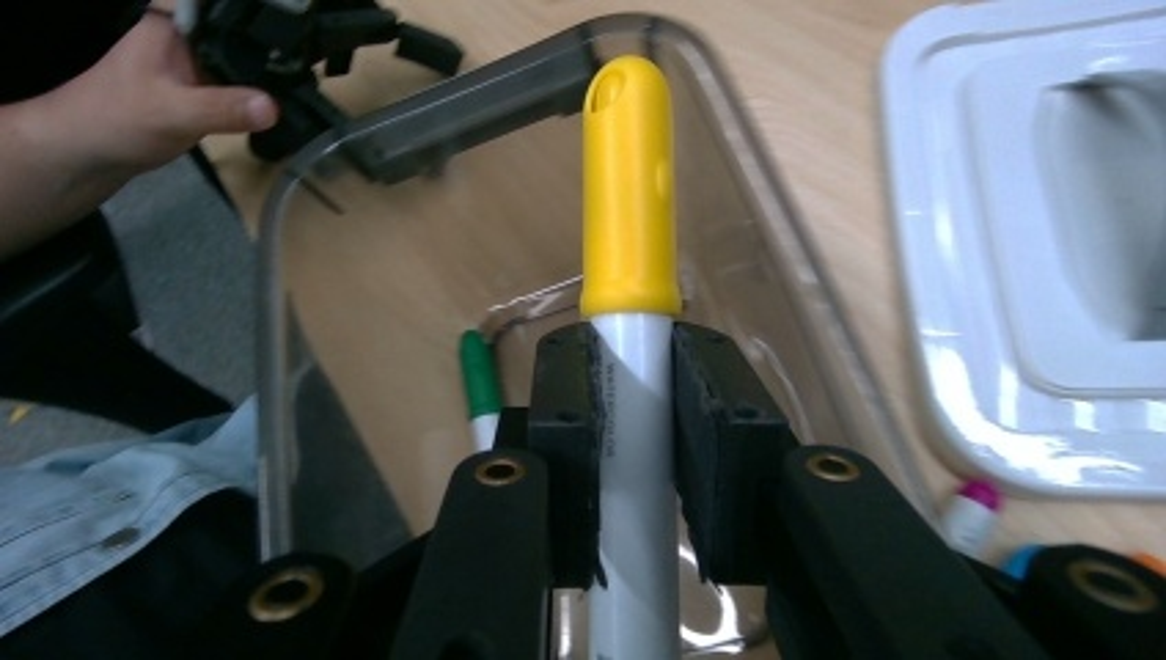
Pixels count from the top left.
Prompt: Where along the depth axis is the yellow cap at (631, 177), counting from the camera, in cm?
Response: Around 10.7cm.

Prompt: Where along the depth axis is the grey handle at (1126, 204), counting from the camera, in cm?
Response: Around 25.0cm.

Prompt: Where along the depth axis is the green-capped marker at (477, 378), counting from the camera, in cm?
Response: Around 29.5cm.

Prompt: Quick check: width of the yellow cap at (631, 177), in cm?
Response: Around 1.7cm.

